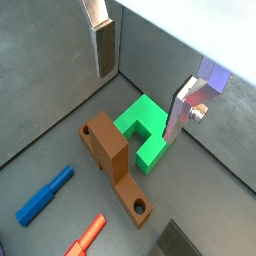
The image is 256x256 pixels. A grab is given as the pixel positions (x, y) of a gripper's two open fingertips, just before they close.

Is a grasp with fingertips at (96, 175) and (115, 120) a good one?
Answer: Yes

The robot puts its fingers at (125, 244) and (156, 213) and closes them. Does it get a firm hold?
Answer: No

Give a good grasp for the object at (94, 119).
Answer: [[93, 165], [124, 134]]

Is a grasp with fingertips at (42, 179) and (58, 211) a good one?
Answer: Yes

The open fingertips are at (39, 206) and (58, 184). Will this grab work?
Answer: No

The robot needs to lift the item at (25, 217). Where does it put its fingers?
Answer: [[35, 183], [59, 211]]

